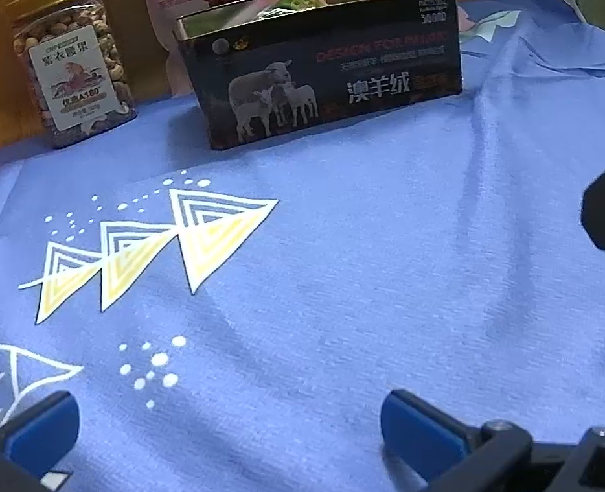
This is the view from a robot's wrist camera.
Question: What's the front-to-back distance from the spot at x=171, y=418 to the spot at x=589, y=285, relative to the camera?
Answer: 2.5 cm

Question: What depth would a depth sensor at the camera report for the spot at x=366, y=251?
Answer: 22.4 cm

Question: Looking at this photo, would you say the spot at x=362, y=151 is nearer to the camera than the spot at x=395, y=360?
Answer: no

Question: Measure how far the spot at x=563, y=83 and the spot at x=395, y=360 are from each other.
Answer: 31.5 cm

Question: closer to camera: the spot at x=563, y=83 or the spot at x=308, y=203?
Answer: the spot at x=308, y=203

